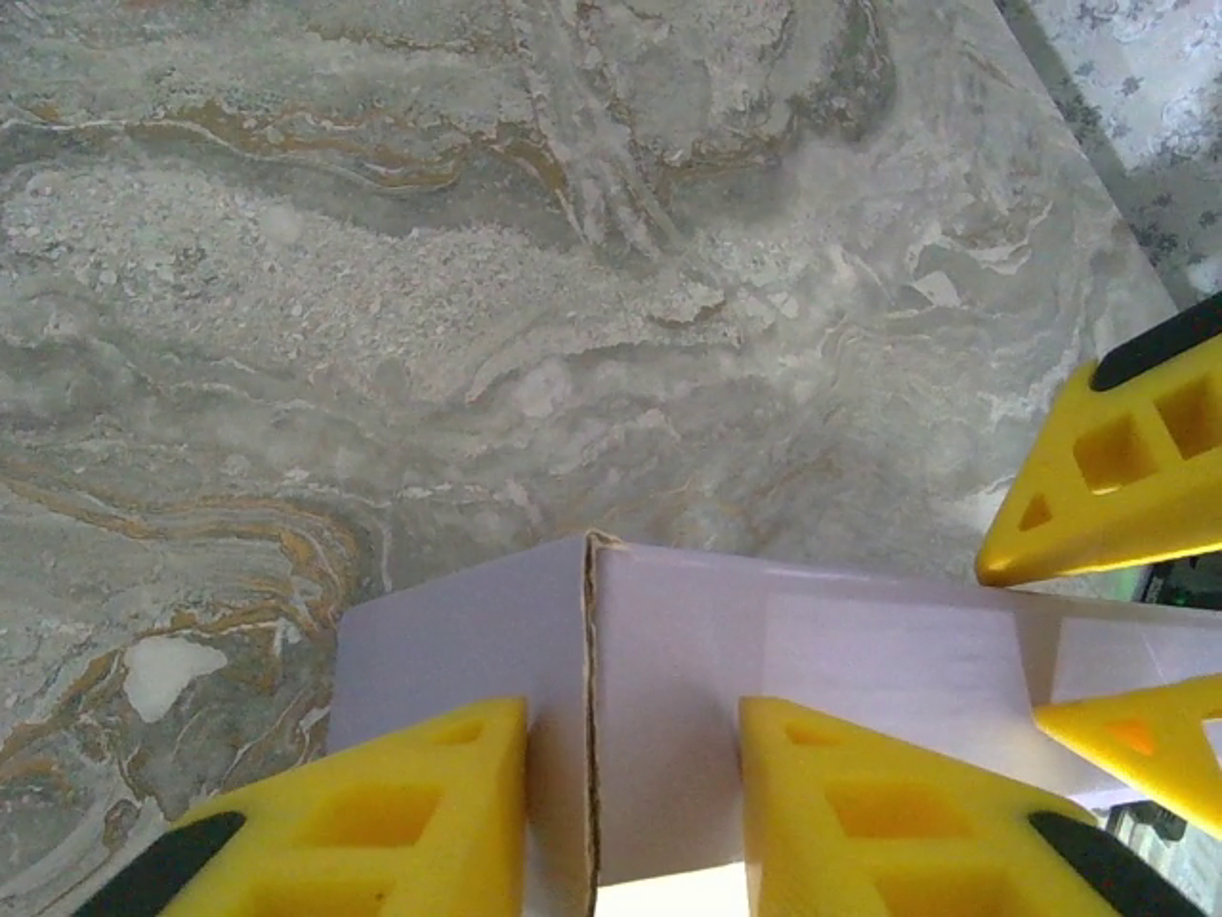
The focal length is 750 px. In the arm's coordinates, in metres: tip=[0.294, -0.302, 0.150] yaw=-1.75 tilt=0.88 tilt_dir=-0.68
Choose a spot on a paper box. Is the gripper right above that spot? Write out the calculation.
Paper box: pixel (634, 644)
Going straight down, the gripper lands at: (630, 741)
Error right in the image ≈ -0.003 m
Error up in the image ≈ 0.012 m
Image right, in the arm's axes = (cos(yaw), sin(yaw)) = (cos(-1.75), sin(-1.75)) = (-0.178, -0.984)
Image up, in the arm's axes = (-sin(yaw), cos(yaw)) = (0.984, -0.178)
Move = error right × image right + error up × image up = -0.003 × (-0.178, -0.984) + 0.012 × (0.984, -0.178) = (0.012, 0.001) m
Target = tip + move = (0.294, -0.302) + (0.012, 0.001) = (0.306, -0.301) m
Distance to move = √(0.012² + 0.001²) = 0.012 m
Lined up (within 0.02 m)? 0.012 < 0.02, so yes
